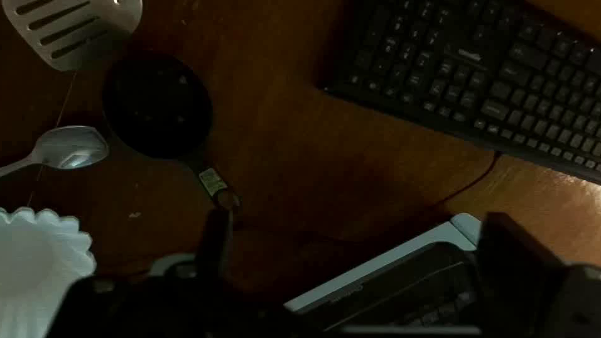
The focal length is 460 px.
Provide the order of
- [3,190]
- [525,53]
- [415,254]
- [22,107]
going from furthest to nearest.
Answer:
[415,254] > [525,53] > [3,190] > [22,107]

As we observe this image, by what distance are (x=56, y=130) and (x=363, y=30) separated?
0.266 metres

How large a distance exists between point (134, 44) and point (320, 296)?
1.037 feet

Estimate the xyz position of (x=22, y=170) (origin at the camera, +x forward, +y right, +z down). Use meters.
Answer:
(0.376, -0.236, 0.001)

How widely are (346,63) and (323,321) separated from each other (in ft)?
0.874

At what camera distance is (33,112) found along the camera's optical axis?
14.07 inches

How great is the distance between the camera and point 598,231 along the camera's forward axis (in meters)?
0.638

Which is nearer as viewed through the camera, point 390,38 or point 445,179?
point 390,38

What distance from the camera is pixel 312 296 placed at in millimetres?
503

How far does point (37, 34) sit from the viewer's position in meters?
0.323

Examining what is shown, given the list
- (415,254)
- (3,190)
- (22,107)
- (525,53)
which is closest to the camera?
(22,107)

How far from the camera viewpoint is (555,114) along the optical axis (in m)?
0.493

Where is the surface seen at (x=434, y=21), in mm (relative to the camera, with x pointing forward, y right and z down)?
(412, 116, -128)

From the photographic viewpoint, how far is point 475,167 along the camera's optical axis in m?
0.521

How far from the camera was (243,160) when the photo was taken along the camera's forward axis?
435 millimetres

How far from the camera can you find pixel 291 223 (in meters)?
0.485

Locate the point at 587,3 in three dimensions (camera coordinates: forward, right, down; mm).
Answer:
(465, 273, -158)

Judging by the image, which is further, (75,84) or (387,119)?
(387,119)

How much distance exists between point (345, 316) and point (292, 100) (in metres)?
0.232

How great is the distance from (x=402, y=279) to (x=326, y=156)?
0.155 meters

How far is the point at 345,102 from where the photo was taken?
43.7cm

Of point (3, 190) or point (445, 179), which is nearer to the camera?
point (3, 190)

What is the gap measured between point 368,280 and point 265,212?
13.6cm
